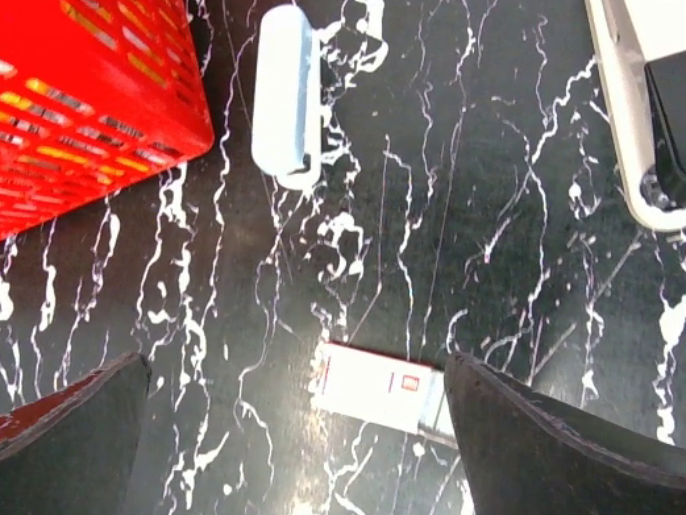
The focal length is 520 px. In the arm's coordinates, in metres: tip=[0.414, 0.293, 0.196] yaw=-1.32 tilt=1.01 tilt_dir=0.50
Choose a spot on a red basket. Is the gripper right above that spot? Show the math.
Red basket: pixel (33, 98)
Where the gripper would land: (412, 357)
Offset right in the picture ≈ -0.137 m
Offset up in the picture ≈ 0.120 m
Picture right, in the arm's axes = (cos(yaw), sin(yaw)) = (cos(-1.32), sin(-1.32)) = (0.248, -0.969)
Picture up, in the arm's axes = (-sin(yaw), cos(yaw)) = (0.969, 0.248)
Move = offset right × picture right + offset up × picture up = -0.137 × (0.248, -0.969) + 0.120 × (0.969, 0.248) = (0.082, 0.163) m
Goal = tip + move = (0.414, 0.293) + (0.082, 0.163) = (0.496, 0.456) m
Length of the move = √(0.082² + 0.163²) = 0.182 m
Lined up (within 0.02 m)? 0.182 ≥ 0.02, so no
